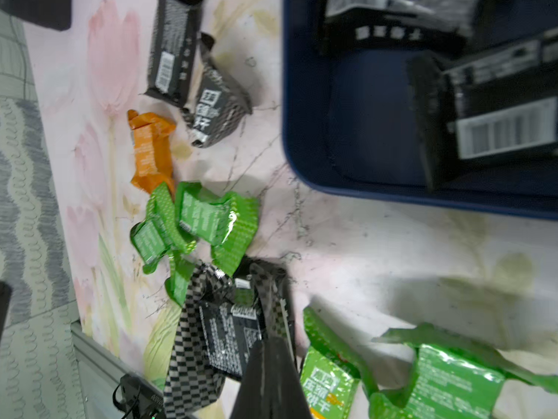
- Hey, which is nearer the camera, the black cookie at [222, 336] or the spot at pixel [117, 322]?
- the black cookie at [222, 336]
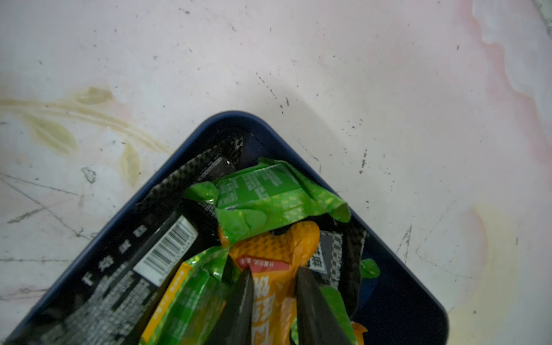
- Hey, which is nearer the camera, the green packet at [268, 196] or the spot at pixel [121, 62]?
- the green packet at [268, 196]
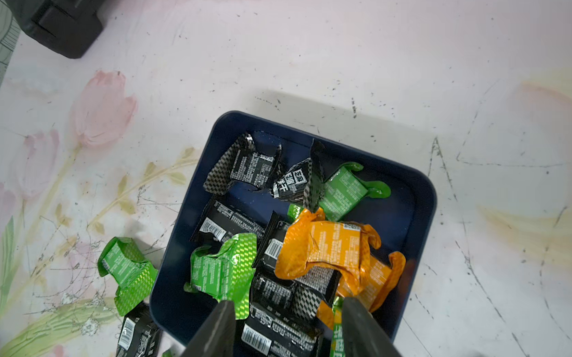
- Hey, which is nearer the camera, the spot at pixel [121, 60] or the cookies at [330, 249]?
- the cookies at [330, 249]
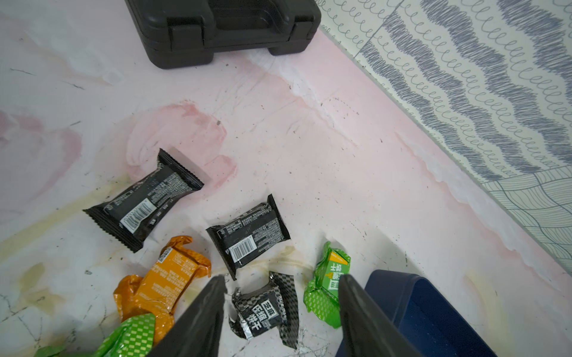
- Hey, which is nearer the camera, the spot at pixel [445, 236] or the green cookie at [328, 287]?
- the green cookie at [328, 287]
